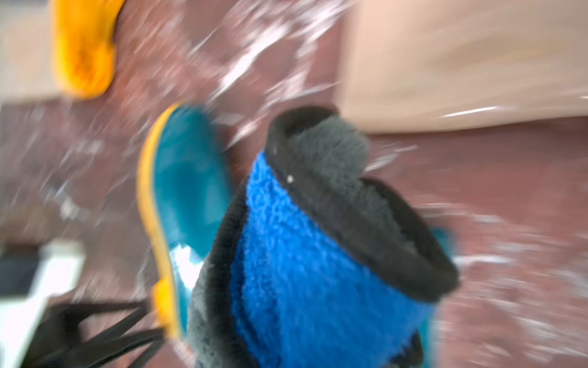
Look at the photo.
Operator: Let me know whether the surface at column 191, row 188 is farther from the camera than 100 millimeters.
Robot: Yep.
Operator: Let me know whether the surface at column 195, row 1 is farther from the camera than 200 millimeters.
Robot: Yep.
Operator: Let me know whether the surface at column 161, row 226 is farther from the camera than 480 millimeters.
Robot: Nope.
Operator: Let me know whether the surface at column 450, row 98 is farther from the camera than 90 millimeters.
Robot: Yep.
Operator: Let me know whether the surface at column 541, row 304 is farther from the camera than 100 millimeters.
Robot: Yep.
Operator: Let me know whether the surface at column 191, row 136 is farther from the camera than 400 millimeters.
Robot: Nope.
